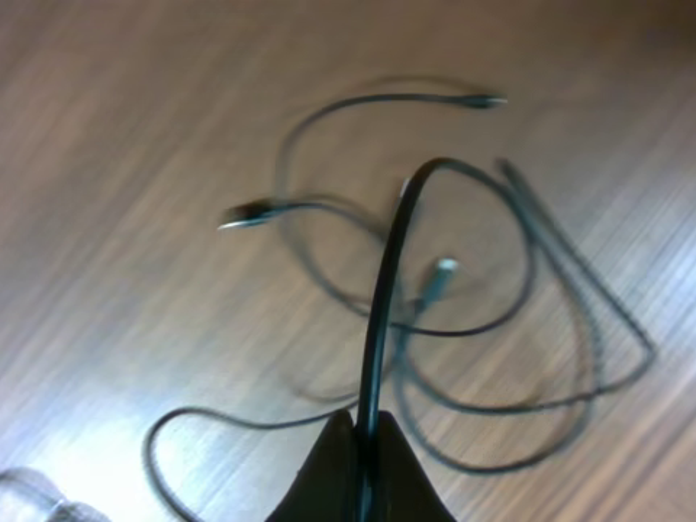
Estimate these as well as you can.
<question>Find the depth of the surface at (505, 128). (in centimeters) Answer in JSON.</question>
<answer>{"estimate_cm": 31}</answer>
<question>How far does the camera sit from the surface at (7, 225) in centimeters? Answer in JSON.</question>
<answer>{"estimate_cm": 34}</answer>
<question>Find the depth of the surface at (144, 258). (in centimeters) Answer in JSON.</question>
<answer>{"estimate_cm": 33}</answer>
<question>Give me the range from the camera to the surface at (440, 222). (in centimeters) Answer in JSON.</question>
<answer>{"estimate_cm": 32}</answer>
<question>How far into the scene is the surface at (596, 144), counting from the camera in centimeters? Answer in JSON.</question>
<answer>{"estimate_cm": 31}</answer>
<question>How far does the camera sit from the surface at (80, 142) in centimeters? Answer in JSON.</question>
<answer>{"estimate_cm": 33}</answer>
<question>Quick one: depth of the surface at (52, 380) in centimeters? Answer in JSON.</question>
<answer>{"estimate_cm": 34}</answer>
